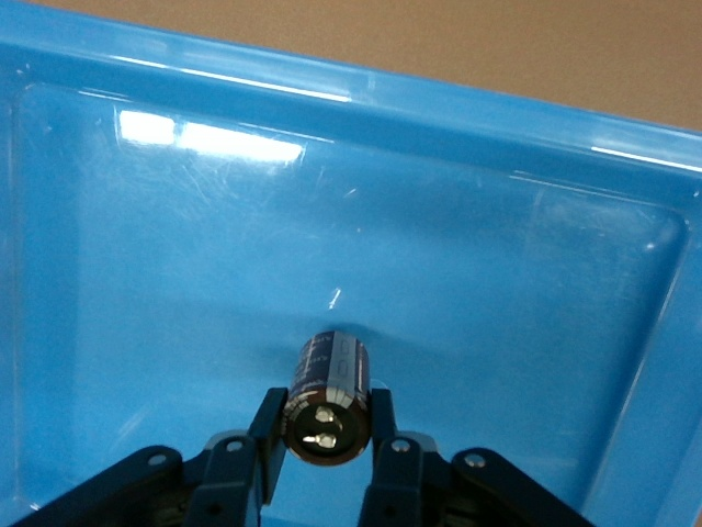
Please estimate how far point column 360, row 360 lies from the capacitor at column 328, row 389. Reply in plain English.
Estimated: 27 mm.
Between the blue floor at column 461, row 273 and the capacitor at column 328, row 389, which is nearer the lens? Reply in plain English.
Should be the capacitor.
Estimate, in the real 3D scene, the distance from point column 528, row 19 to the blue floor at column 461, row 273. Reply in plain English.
Around 101 mm, point to point.
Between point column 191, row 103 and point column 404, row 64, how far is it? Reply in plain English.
My estimate is 85 mm.
